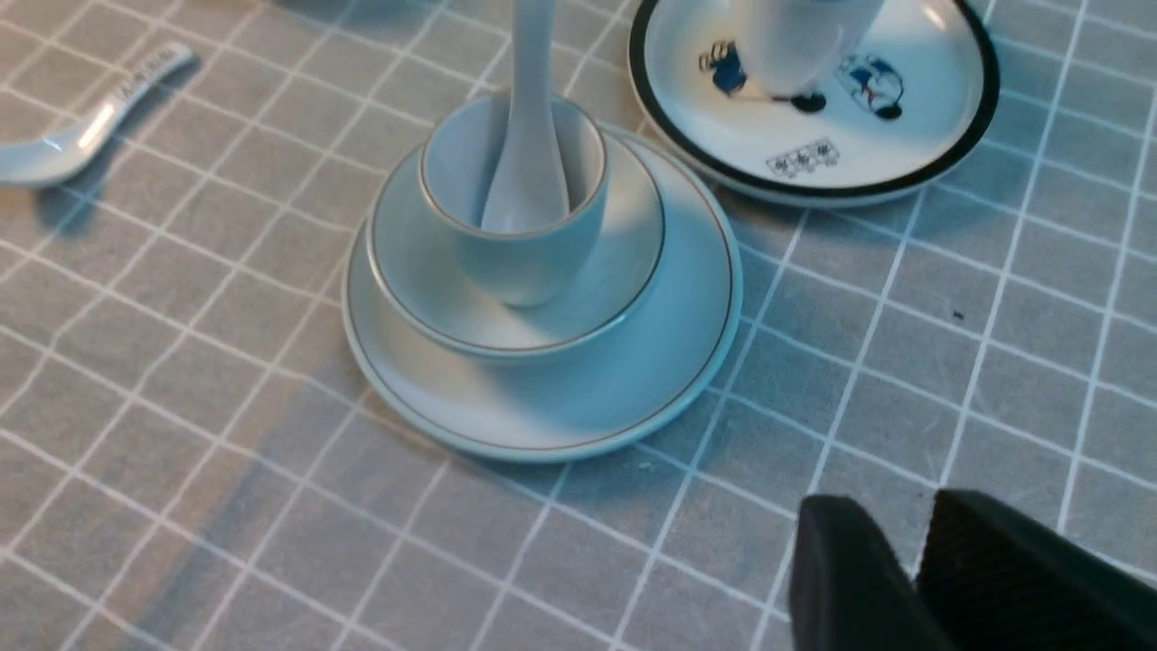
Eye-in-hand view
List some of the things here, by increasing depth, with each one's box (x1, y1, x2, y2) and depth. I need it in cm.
1. white cup: [419, 90, 607, 307], 32.5 cm
2. white spoon: [481, 0, 569, 233], 33.0 cm
3. white plate: [366, 137, 664, 359], 35.5 cm
4. white plate: [343, 136, 742, 463], 35.7 cm
5. white spoon: [0, 42, 195, 188], 42.4 cm
6. white plate: [628, 0, 1000, 208], 44.0 cm

